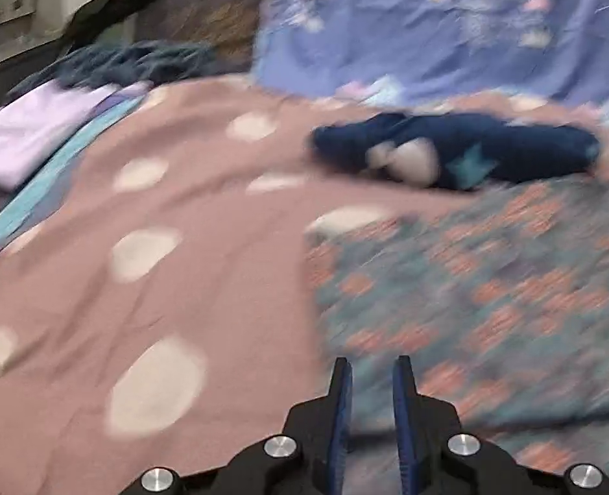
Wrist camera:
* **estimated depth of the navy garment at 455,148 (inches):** 17
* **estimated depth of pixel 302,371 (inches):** 9
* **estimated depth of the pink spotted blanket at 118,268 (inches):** 14
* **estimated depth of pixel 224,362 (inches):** 9
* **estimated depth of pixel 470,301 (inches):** 9
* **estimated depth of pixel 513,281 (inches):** 10
